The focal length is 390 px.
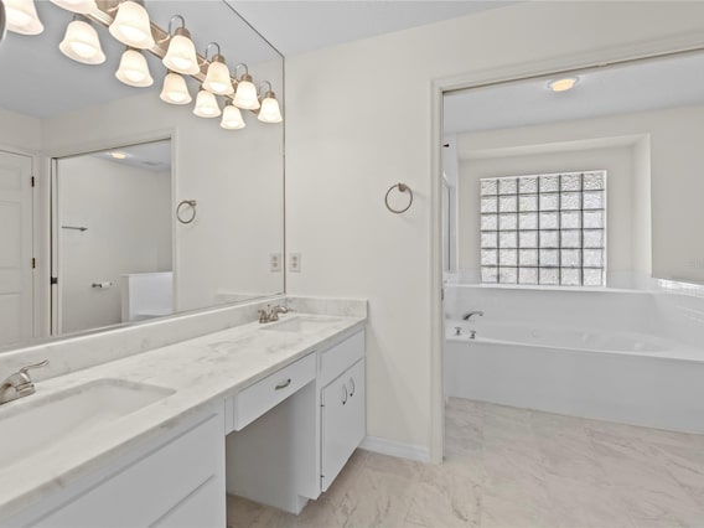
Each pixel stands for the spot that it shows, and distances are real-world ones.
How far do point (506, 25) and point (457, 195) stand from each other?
2487mm

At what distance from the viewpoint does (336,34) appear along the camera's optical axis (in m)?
2.11

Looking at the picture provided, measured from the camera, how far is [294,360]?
143 cm

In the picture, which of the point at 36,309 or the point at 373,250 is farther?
the point at 373,250

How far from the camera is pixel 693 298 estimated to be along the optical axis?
2.89 m

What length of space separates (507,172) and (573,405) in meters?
2.52

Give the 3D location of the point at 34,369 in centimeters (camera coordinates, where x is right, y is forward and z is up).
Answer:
(-93, 108, -31)

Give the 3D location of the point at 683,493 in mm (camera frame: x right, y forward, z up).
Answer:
(1558, 1882, -1084)

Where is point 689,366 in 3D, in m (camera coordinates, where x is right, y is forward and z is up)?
(2.08, 2.47, -0.63)

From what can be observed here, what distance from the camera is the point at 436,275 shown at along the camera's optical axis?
6.76 ft

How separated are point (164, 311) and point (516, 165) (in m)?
3.93

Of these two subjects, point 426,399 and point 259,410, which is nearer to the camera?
point 259,410

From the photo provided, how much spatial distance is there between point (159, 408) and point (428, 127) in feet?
5.83

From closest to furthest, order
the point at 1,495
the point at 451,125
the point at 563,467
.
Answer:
the point at 1,495 → the point at 563,467 → the point at 451,125

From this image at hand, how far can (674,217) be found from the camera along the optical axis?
3449 mm

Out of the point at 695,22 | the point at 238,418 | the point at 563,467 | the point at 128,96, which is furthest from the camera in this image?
the point at 563,467

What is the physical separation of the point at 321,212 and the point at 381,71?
84 centimetres

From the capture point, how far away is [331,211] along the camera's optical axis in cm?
226

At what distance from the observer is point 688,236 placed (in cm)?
342

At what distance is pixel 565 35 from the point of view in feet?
6.05

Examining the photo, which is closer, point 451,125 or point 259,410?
point 259,410

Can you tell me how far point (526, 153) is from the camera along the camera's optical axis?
4.12 metres

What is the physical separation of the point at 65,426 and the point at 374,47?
7.18ft
